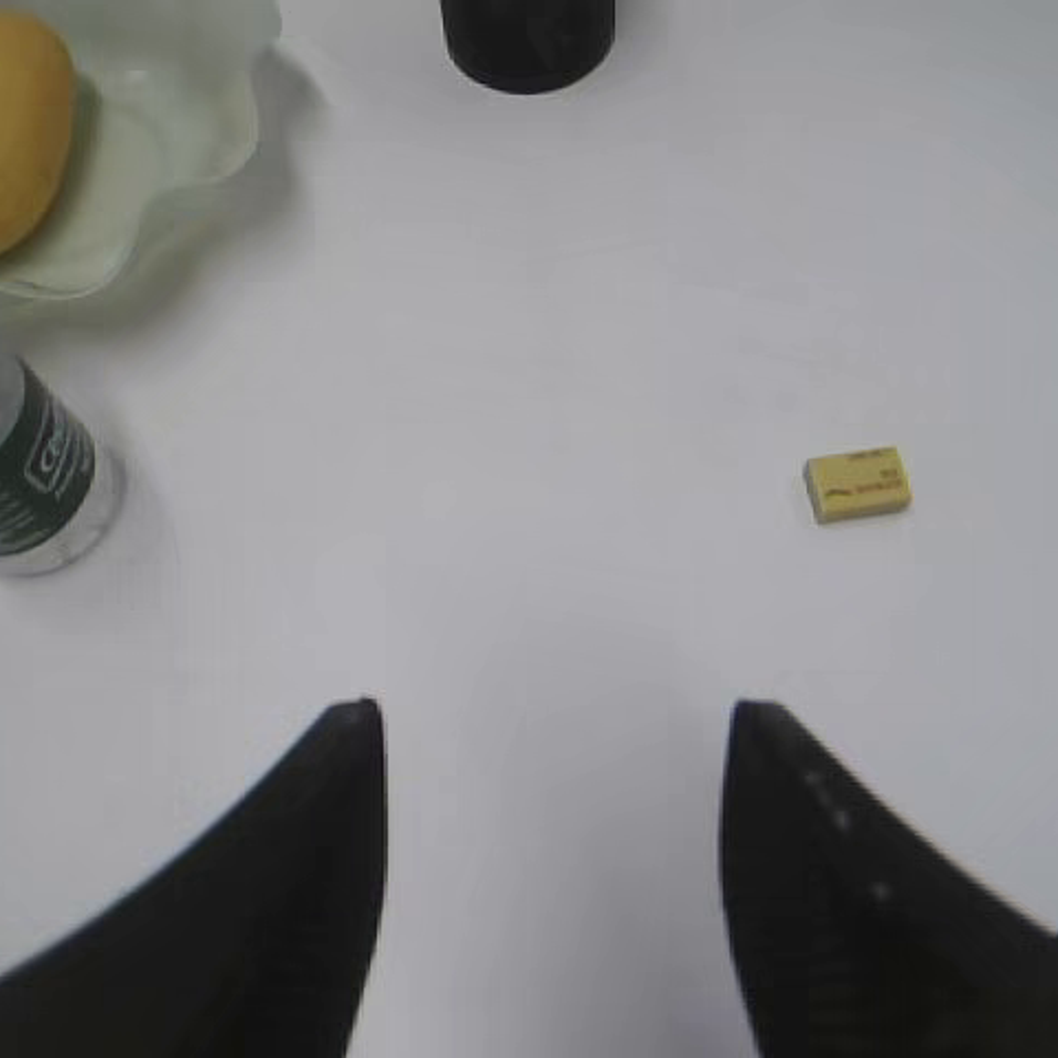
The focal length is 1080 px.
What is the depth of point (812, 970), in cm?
8.8
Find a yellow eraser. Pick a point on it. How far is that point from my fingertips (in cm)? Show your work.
Where the fingertips would meet: pixel (551, 809), depth ≈ 12.0 cm
Yellow eraser: pixel (858, 483), depth ≈ 37.6 cm
Forward = object depth - fingertip depth = 37.6 - 12.0 = 25.6 cm
Right of the fingertips ≈ 11.2 cm
Down from the fingertips ≈ -3.7 cm
Straight-line distance = √(forward² + right² + down²) = √(25.6² + 11.2² + (-3.7)²) = 28.2 cm
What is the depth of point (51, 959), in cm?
7.1
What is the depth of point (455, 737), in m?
0.357
